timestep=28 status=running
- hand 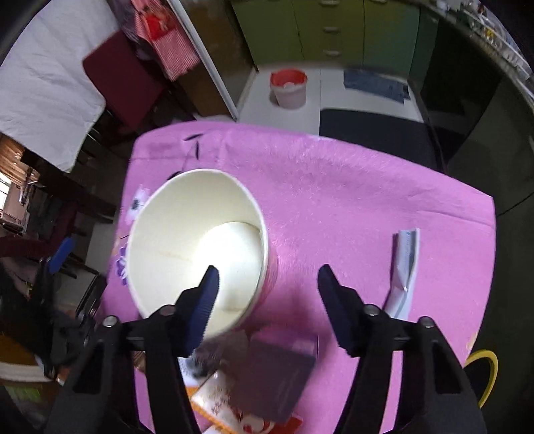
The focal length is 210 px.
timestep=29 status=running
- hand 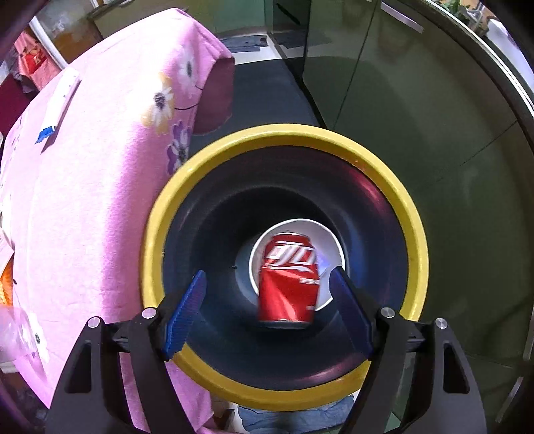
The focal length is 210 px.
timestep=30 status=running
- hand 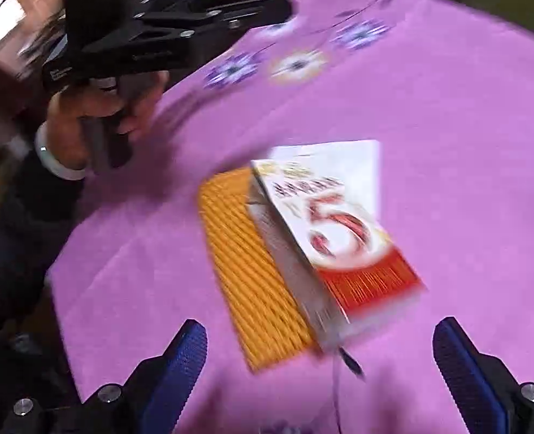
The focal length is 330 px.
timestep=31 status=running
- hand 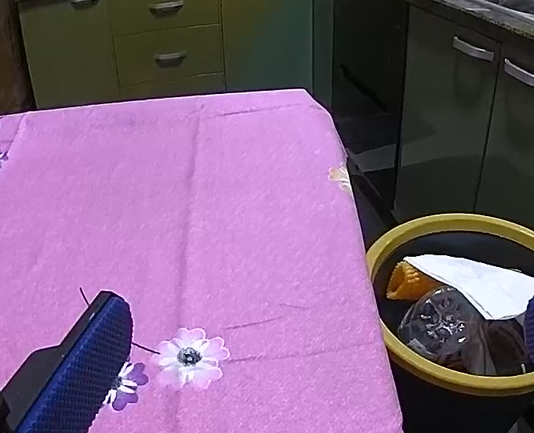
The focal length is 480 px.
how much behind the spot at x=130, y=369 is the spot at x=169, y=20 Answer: 155.1 centimetres
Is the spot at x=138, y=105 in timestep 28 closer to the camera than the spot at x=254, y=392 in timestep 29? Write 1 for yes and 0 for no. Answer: 0
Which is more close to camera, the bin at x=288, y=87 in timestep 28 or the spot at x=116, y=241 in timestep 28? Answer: the spot at x=116, y=241 in timestep 28
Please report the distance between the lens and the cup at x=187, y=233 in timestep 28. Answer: 22.8 centimetres
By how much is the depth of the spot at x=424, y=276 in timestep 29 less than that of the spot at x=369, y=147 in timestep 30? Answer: 12.0 centimetres
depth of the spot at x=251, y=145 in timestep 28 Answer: 27.9 centimetres
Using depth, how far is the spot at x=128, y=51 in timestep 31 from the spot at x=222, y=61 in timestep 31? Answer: 41.5 centimetres
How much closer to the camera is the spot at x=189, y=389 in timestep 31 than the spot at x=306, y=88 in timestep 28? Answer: 95.6 centimetres
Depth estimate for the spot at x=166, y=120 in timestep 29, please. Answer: 15.4 centimetres
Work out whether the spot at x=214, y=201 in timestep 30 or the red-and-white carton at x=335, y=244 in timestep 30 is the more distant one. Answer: the spot at x=214, y=201 in timestep 30
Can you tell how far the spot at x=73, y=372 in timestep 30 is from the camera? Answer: 23.2 centimetres
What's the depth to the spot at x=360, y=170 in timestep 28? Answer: 23.1 centimetres
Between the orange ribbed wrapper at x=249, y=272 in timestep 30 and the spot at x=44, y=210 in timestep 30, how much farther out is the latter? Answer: 7.7 centimetres
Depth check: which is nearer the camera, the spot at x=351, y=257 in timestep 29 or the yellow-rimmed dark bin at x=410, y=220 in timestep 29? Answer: the yellow-rimmed dark bin at x=410, y=220 in timestep 29
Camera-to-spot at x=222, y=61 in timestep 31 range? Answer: 200.2 centimetres
